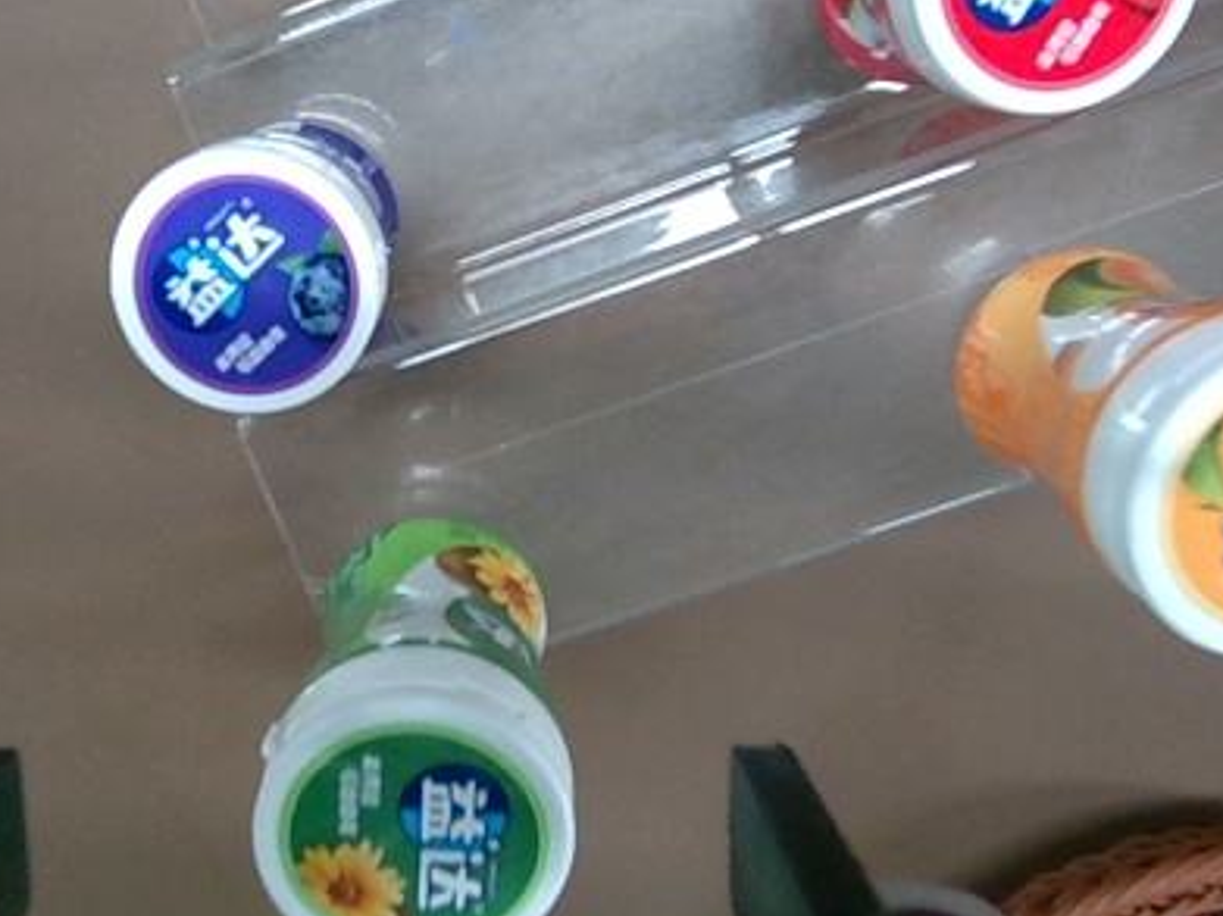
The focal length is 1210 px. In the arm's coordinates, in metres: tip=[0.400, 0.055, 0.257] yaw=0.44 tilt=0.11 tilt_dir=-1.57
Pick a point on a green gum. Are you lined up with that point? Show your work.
Green gum: pixel (420, 754)
Going straight down, the gripper lands at: (474, 324)
Error right in the picture ≈ 0.000 m
Error up in the picture ≈ -0.023 m
Picture right, in the arm's axes = (cos(yaw), sin(yaw)) = (cos(0.44), sin(0.44)) = (0.905, 0.426)
Picture up, in the arm's axes = (-sin(yaw), cos(yaw)) = (-0.426, 0.905)
Move = error right · picture right + error up · picture up = 0.000 · (0.905, 0.426) + (-0.023) · (-0.426, 0.905) = (0.010, -0.021) m
Goal = tip + move = (0.400, 0.055) + (0.010, -0.021) = (0.410, 0.034) m
Length of the move = √(0.010² + (-0.021)²) = 0.023 m
Lined up (within 0.02 m)? 0.023 ≥ 0.02, so no
